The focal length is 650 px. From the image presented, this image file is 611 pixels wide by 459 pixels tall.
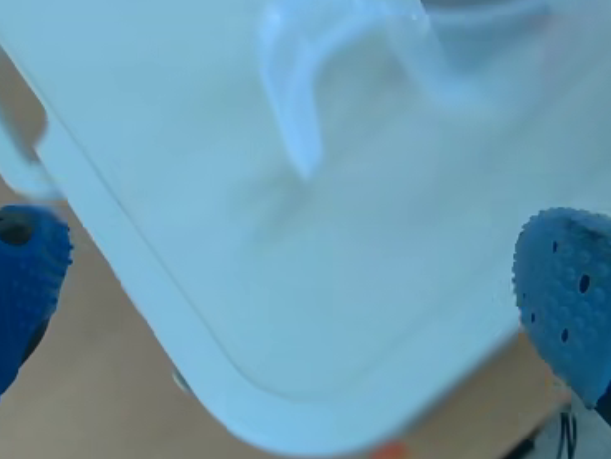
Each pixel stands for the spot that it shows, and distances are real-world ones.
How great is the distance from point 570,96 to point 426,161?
0.058 metres

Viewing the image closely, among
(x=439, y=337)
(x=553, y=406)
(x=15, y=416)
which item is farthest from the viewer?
(x=15, y=416)

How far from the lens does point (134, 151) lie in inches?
12.04

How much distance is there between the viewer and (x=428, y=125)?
27.3cm

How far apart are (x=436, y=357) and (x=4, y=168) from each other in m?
0.242

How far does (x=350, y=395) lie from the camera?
0.251 meters

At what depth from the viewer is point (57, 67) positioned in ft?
1.102

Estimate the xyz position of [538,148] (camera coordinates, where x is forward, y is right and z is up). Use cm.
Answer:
(25.8, 8.8, 3.1)

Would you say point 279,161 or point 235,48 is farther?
point 235,48

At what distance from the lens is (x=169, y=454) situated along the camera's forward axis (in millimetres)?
496

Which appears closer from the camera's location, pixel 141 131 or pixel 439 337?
pixel 439 337

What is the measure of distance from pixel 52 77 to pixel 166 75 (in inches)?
2.73

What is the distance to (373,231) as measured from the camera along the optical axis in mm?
266

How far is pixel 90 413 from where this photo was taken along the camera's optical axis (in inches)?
20.60

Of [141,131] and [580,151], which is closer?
[580,151]

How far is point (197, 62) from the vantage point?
313 millimetres

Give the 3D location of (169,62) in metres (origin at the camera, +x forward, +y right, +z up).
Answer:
(0.318, -0.068, 0.084)

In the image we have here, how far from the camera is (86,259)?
1.867ft

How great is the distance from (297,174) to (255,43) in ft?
0.238

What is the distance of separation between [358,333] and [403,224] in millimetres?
47

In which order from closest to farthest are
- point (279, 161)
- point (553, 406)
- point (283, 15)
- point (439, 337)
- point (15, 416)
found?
1. point (439, 337)
2. point (279, 161)
3. point (283, 15)
4. point (553, 406)
5. point (15, 416)

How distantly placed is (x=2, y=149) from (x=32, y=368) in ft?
0.907

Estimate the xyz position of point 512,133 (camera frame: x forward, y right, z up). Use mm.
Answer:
(262, 80, 38)
